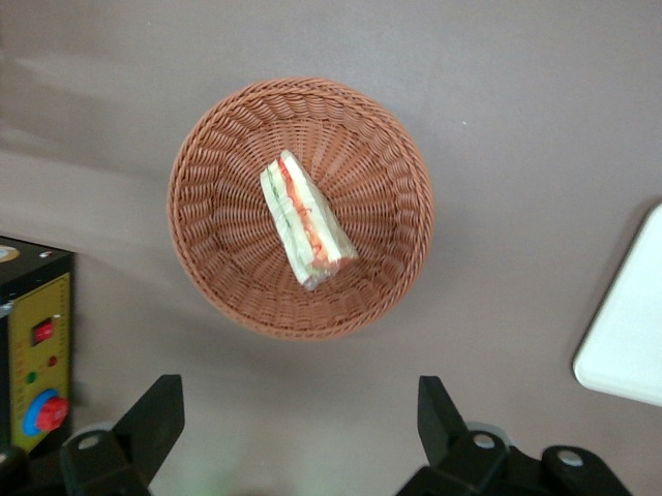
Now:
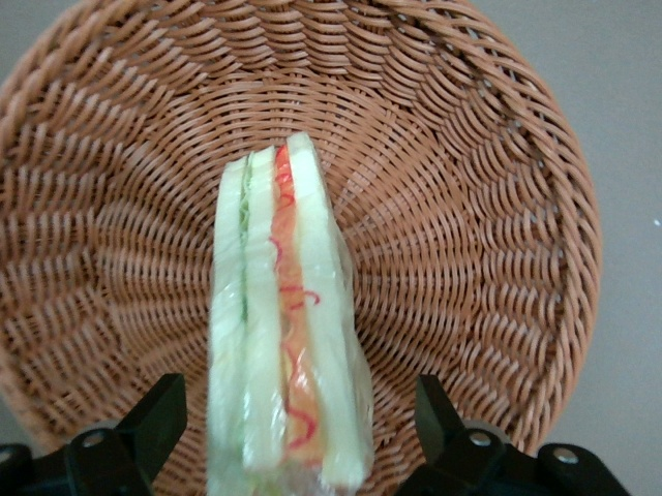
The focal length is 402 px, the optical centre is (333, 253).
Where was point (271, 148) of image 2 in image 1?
[275, 160]
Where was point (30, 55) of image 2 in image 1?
[176, 163]
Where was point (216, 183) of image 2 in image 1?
[258, 183]
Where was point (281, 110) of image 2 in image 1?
[273, 142]
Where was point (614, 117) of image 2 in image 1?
[422, 83]
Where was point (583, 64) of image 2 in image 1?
[397, 66]
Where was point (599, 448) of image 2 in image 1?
[485, 242]
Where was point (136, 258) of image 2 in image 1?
[236, 230]
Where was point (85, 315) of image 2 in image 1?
[224, 263]
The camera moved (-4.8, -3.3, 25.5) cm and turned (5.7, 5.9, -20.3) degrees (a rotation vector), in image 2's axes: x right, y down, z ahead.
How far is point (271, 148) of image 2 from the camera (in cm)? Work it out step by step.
Match in image 1: (275, 160)
Lens distortion: small
Without the rotation = (275, 160) rotated by (-5.7, -5.9, 20.3) degrees = (264, 178)
Parallax in y = 178 - 148 = 30 px
Pixels from centre = 178 - 253 = -75 px
Depth = (focal length · move down - pixels from centre · move ahead) / parallax = (402 · (-3.3) - (-75) · 25.5) / 30 = (-1326.6 - (-1912.5)) / 30 = 585.9 / 30 = 19.5 cm
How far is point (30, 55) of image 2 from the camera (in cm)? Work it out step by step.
Match in image 1: (176, 163)
Lens distortion: small
Without the rotation = (176, 163) rotated by (-5.7, -5.9, 20.3) degrees = (167, 144)
Parallax in x = 167 - 30 = 137 px
Pixels from centre = 167 - 333 = -166 px
Depth = (focal length · move right - pixels from centre · move ahead) / parallax = (402 · (-4.8) - (-166) · 25.5) / 137 = (-1929.6 - (-4233)) / 137 = 2303.4 / 137 = 16.8 cm
